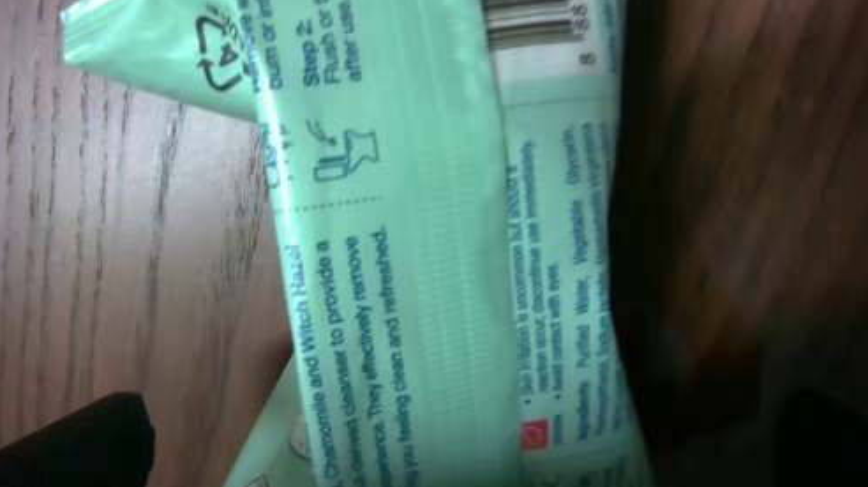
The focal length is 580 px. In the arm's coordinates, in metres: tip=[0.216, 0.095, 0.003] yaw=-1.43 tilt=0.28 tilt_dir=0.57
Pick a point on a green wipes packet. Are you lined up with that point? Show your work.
Green wipes packet: pixel (419, 224)
Where the gripper would land: (416, 428)
Error right in the picture ≈ 0.003 m
Error up in the picture ≈ 0.039 m
Picture right, in the arm's axes = (cos(yaw), sin(yaw)) = (cos(-1.43), sin(-1.43)) = (0.140, -0.990)
Picture up, in the arm's axes = (-sin(yaw), cos(yaw)) = (0.990, 0.140)
Move = error right · picture right + error up · picture up = 0.003 · (0.140, -0.990) + 0.039 · (0.990, 0.140) = (0.039, 0.002) m
New position = tip + move = (0.216, 0.095) + (0.039, 0.002) = (0.255, 0.097) m
Distance to move = √(0.039² + 0.002²) = 0.039 m
Lined up (within 0.02 m)? 0.039 ≥ 0.02, so no
